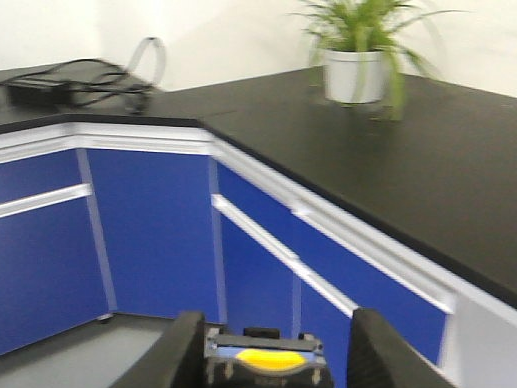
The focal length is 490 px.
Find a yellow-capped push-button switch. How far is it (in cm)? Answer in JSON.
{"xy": [273, 360], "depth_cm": 10.0}
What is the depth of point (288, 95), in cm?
140.1
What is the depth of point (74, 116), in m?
1.30
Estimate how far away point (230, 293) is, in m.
1.49
